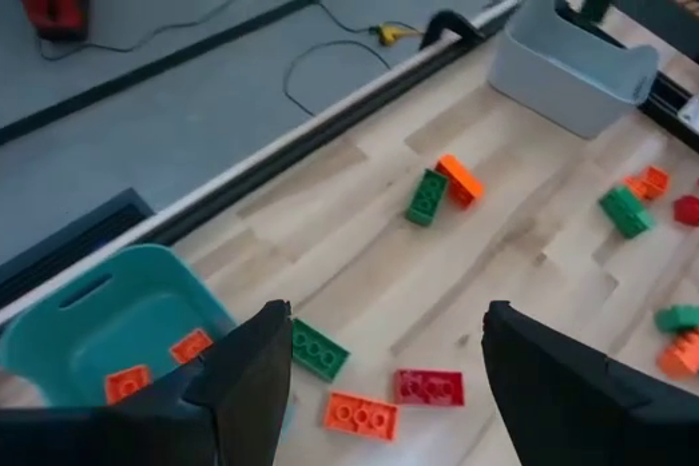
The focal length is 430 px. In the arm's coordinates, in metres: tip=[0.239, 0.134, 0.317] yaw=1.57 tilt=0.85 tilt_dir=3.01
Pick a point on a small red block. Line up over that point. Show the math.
Small red block: pixel (424, 387)
Where the gripper would land: (310, 434)
Gap right in the image: about 0.103 m
Gap up in the image: about 0.040 m
Image right, in the arm's axes = (cos(yaw), sin(yaw)) = (cos(1.57), sin(1.57)) = (0.001, 1.000)
Image up, in the arm's axes = (-sin(yaw), cos(yaw)) = (-1.000, 0.001)
Move = gap right * image right + gap up * image up = 0.103 * (0.001, 1.000) + 0.040 * (-1.000, 0.001) = (-0.040, 0.103) m
Goal = tip + move = (0.239, 0.134) + (-0.040, 0.103) = (0.199, 0.237) m
Distance to move = sqrt((-0.040)^2 + 0.103^2) = 0.110 m
Already lined up (within 0.02 m)? 0.110 >= 0.02, so no
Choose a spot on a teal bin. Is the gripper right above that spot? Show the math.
Teal bin: pixel (103, 327)
Where the gripper would land: (310, 434)
Gap right in the image: about -0.196 m
Gap up in the image: about 0.088 m
Image right, in the arm's axes = (cos(yaw), sin(yaw)) = (cos(1.57), sin(1.57)) = (0.001, 1.000)
Image up, in the arm's axes = (-sin(yaw), cos(yaw)) = (-1.000, 0.001)
Move = gap right * image right + gap up * image up = -0.196 * (0.001, 1.000) + 0.088 * (-1.000, 0.001) = (-0.088, -0.196) m
Goal = tip + move = (0.239, 0.134) + (-0.088, -0.196) = (0.151, -0.062) m
Distance to move = sqrt((-0.088)^2 + (-0.196)^2) = 0.215 m
Lined up (within 0.02 m)? 0.215 >= 0.02, so no
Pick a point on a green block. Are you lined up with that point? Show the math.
Green block: pixel (317, 353)
Where the gripper would land: (310, 434)
Gap right in the image: about 0.002 m
Gap up in the image: about 0.068 m
Image right, in the arm's axes = (cos(yaw), sin(yaw)) = (cos(1.57), sin(1.57)) = (0.001, 1.000)
Image up, in the arm's axes = (-sin(yaw), cos(yaw)) = (-1.000, 0.001)
Move = gap right * image right + gap up * image up = 0.002 * (0.001, 1.000) + 0.068 * (-1.000, 0.001) = (-0.068, 0.002) m
Goal = tip + move = (0.239, 0.134) + (-0.068, 0.002) = (0.171, 0.136) m
Distance to move = sqrt((-0.068)^2 + 0.002^2) = 0.068 m
Lined up (within 0.02 m)? 0.068 >= 0.02, so no
